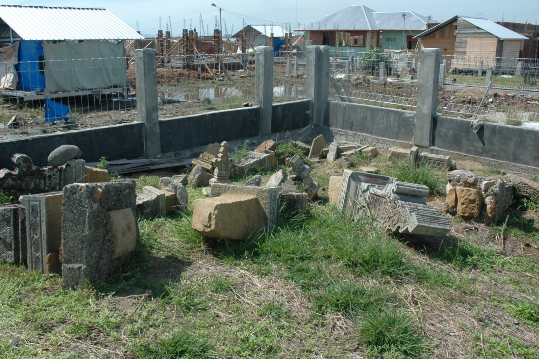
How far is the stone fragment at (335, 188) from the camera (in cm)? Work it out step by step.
Edge pixels: (336, 176), (333, 203)
Physical span ≈ 35.8 cm
Span in pixels = √((336 − 333)² + (203 − 176)²) = 27 px
Focal length ≈ 440 px
Distance from the camera = focal length × physical span / span in pixels = 440 × 35.8 / 27 = 583.4 cm
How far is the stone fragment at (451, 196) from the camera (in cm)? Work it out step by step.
Edge pixels: (449, 183), (449, 212)
Physical span ≈ 35.7 cm
Span in pixels = 212 − 183 = 29 px
Distance from the camera = focal length × physical span / span in pixels = 440 × 35.7 / 29 = 541.7 cm
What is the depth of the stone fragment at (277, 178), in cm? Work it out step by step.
Edge pixels: (266, 186), (283, 170)
Physical span ≈ 34.5 cm
Span in pixels = √((283 − 266)² + (186 − 170)²) = 23 px
Distance from the camera = focal length × physical span / span in pixels = 440 × 34.5 / 23 = 660.0 cm
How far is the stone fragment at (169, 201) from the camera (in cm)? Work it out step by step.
Edge pixels: (162, 189), (168, 213)
Physical span ≈ 31.4 cm
Span in pixels = √((168 − 162)² + (213 − 189)²) = 25 px
Distance from the camera = focal length × physical span / span in pixels = 440 × 31.4 / 25 = 552.6 cm
